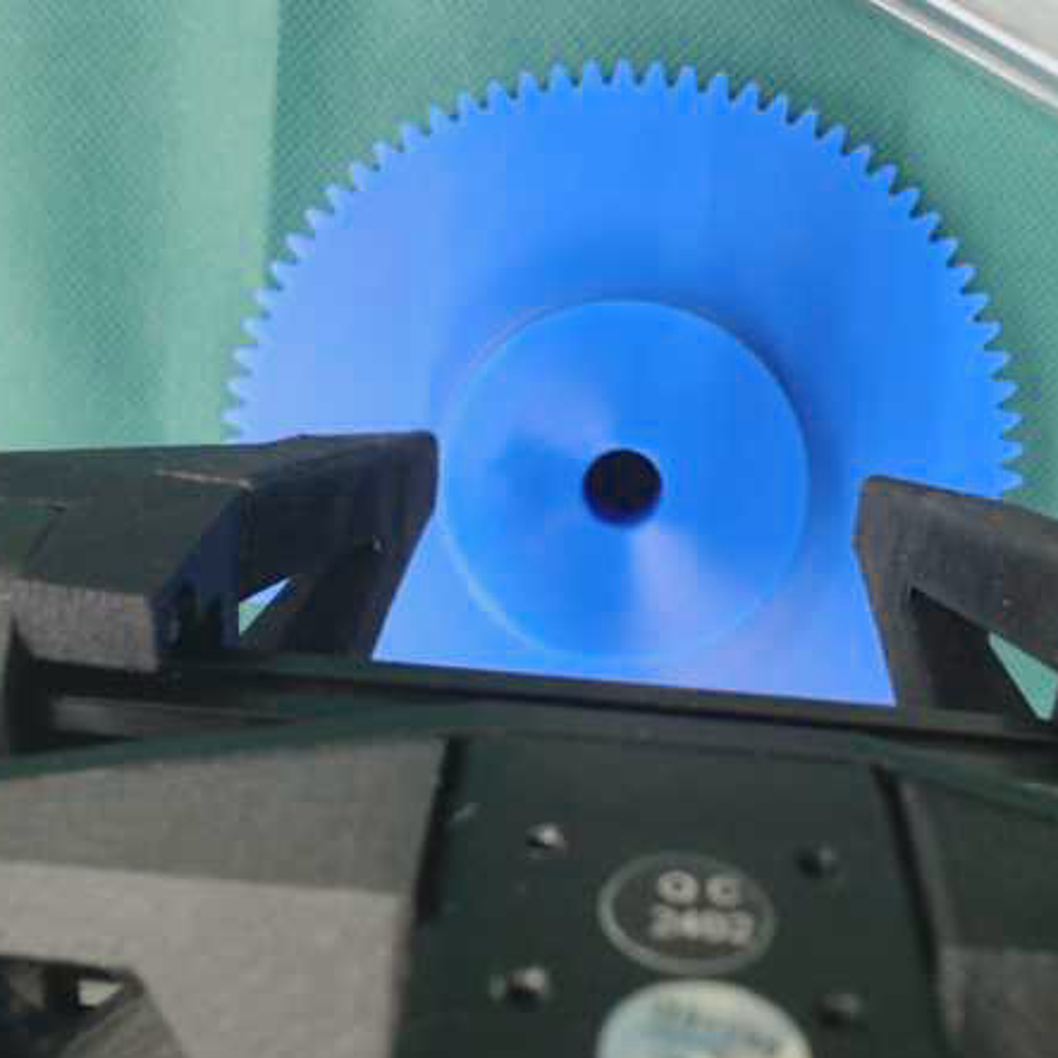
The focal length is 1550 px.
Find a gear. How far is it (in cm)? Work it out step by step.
Pixel: (720, 411)
Edges: (254, 338), (1001, 405)
Size in pixels = sqrt((1001 - 254)^2 + (405 - 338)^2) = 750 px
Physical size: about 11.2 cm
Distance = focal length * physical size / size in pixels = 1550 * 11.2 / 750 = 23.1 cm
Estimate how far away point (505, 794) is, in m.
0.10
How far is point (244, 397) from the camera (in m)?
0.23
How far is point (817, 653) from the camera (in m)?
0.24
